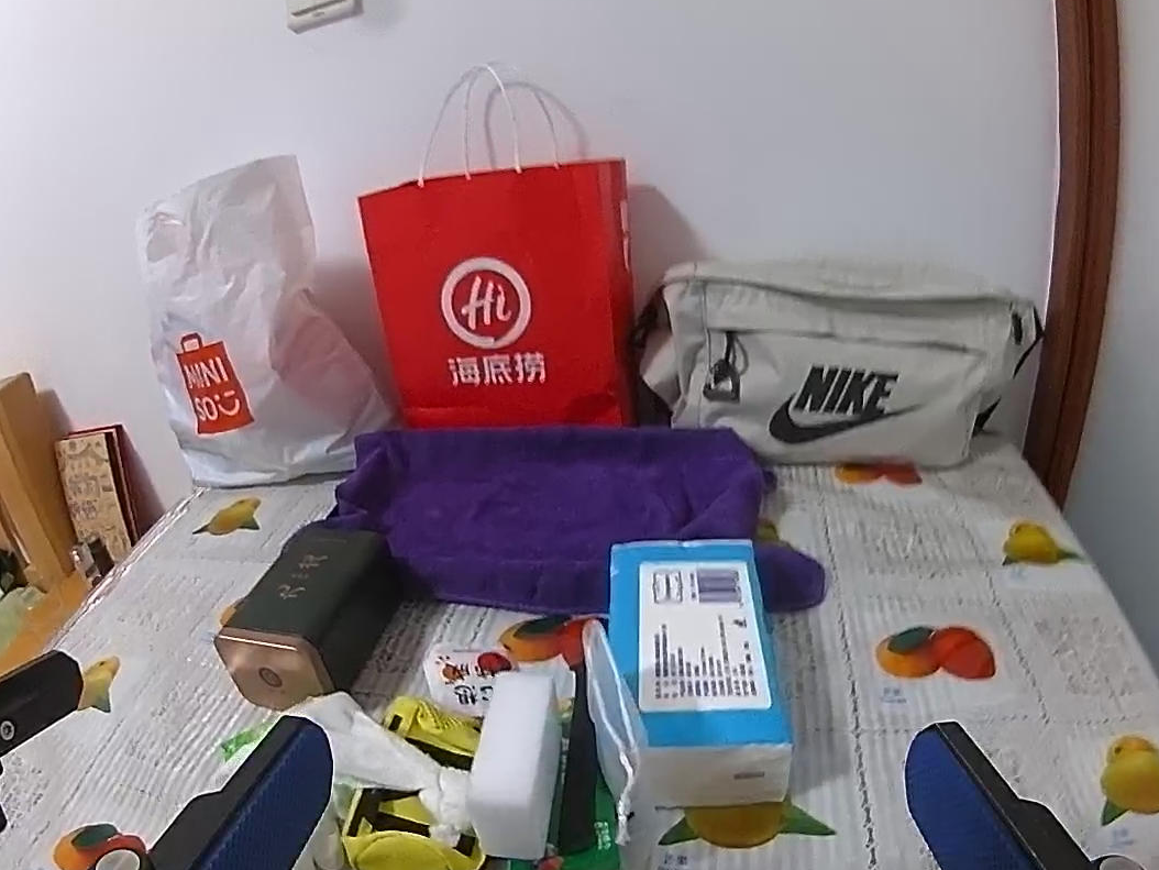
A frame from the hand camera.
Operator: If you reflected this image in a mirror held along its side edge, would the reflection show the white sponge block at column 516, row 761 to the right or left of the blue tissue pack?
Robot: right
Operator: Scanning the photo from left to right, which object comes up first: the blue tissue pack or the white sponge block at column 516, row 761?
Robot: the white sponge block
